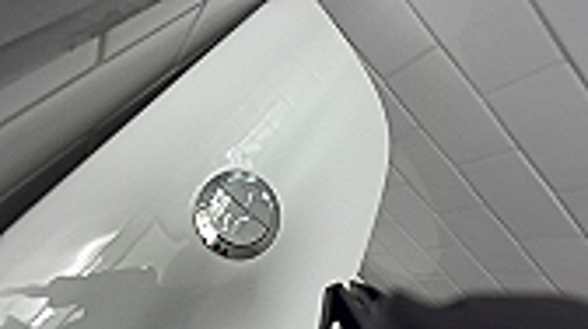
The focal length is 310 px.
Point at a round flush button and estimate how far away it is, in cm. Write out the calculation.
Location: (236, 211)
Opposite edges: (206, 185), (268, 247)
Size in the image = √((268 − 206)² + (247 − 185)²) = 88 px
True size ≈ 5.9 cm
Distance = focal length × true size ÷ size in the image = 310 × 5.9 ÷ 88 = 20.8 cm
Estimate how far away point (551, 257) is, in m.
0.431
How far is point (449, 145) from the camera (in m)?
0.396
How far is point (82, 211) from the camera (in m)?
0.167
